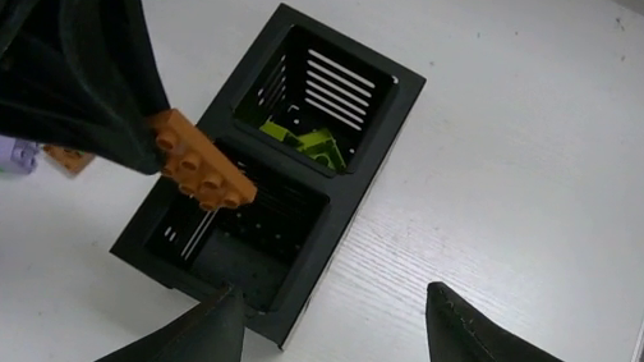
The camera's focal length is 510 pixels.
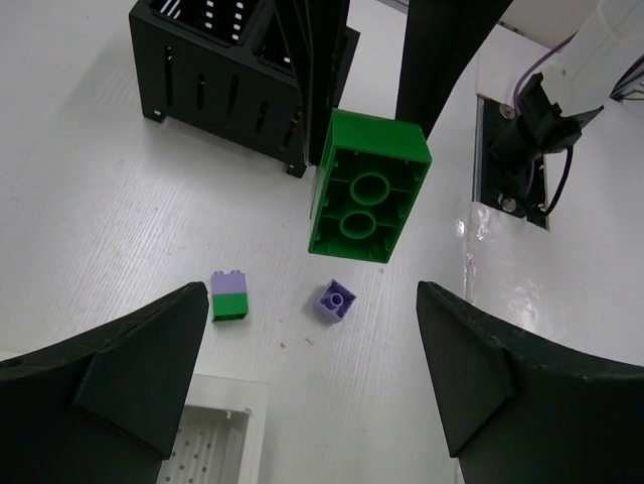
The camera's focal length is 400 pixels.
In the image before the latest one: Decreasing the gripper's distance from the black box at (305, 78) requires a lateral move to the left.
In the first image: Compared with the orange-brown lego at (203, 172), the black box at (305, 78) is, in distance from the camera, farther.
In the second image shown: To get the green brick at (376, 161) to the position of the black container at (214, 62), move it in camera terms 4.5 inches to the left, 5.3 inches up and 8.5 inches forward.
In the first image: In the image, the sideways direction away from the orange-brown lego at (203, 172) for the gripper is right.
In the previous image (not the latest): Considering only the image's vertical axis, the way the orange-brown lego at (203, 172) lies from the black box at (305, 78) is down.
